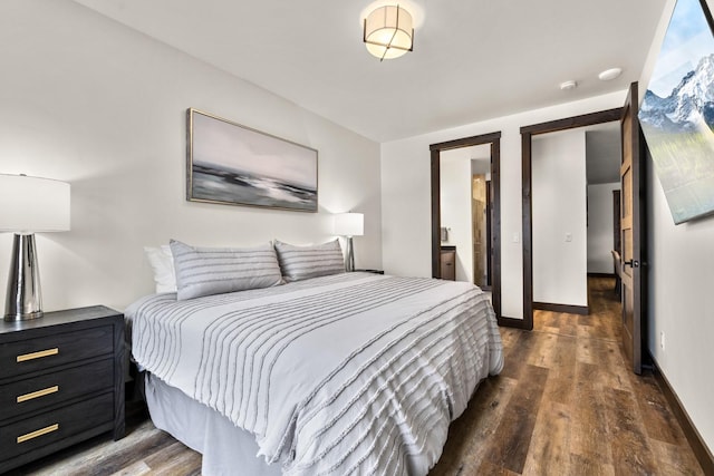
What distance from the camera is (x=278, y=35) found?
226cm

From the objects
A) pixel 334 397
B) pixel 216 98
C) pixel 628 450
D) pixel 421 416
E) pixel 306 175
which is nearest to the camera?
pixel 334 397

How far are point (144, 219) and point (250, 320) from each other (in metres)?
1.38

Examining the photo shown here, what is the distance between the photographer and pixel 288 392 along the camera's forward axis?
1039mm

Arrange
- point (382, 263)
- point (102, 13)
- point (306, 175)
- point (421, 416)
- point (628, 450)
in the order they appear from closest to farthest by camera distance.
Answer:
point (421, 416)
point (628, 450)
point (102, 13)
point (306, 175)
point (382, 263)

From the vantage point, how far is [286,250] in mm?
2861

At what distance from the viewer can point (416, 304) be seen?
1.77 meters

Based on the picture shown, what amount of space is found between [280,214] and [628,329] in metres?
3.19

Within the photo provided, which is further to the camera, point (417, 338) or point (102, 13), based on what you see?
point (102, 13)

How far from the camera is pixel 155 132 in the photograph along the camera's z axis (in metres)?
2.31

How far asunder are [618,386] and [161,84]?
3.83 m

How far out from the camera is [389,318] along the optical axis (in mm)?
1493

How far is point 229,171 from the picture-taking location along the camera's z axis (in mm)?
2730

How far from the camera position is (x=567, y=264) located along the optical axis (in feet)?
14.5

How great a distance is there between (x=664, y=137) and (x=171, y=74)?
3073 millimetres

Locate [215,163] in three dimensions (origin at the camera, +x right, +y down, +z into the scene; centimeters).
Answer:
(-113, -60, 264)

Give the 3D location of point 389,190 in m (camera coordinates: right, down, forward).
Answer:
(0.48, -0.70, 4.76)

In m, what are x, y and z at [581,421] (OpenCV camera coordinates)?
(1.25, 1.02, 1.83)

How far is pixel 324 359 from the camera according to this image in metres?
1.08

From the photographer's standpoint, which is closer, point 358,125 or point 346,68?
point 346,68

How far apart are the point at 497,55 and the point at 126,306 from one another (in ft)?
10.4

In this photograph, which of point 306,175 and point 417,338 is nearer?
point 417,338

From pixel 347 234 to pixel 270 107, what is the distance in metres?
1.51
